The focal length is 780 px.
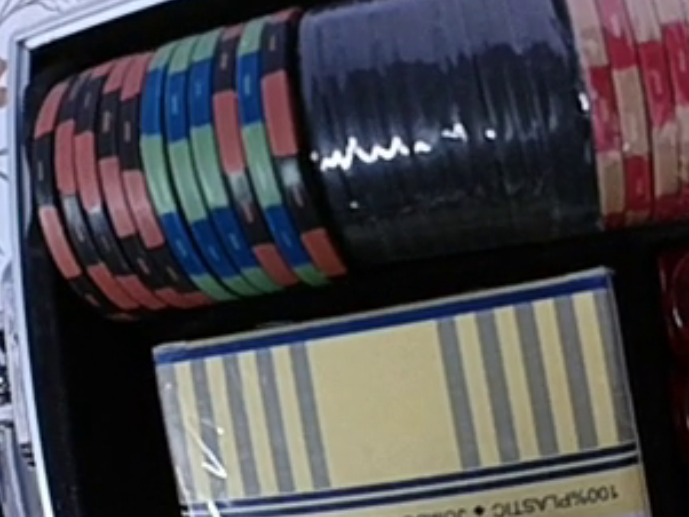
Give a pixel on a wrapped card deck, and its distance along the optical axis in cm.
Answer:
(413, 456), 9.9 cm

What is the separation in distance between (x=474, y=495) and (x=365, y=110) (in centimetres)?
5.0

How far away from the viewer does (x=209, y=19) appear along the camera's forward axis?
0.376ft

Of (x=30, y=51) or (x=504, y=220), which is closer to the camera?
(x=504, y=220)

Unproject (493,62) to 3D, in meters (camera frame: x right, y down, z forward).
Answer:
(0.017, -0.023, 0.088)

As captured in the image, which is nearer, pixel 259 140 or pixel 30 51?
pixel 259 140

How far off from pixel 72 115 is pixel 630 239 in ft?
0.260

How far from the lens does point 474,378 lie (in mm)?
98

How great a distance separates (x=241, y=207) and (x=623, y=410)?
54 mm

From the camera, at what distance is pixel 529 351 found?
9.6 centimetres

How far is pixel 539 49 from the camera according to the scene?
8.7 cm

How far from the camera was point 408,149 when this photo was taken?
0.092 meters

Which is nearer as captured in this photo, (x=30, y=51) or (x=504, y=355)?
(x=504, y=355)

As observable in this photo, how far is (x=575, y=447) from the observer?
0.093 metres

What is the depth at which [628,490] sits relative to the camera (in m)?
0.091

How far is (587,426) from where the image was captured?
3.67 inches

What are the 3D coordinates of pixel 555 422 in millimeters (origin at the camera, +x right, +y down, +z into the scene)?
(26, 21, 94)

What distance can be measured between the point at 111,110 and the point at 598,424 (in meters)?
0.075

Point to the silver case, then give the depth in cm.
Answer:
(5, 456), 14.5 cm
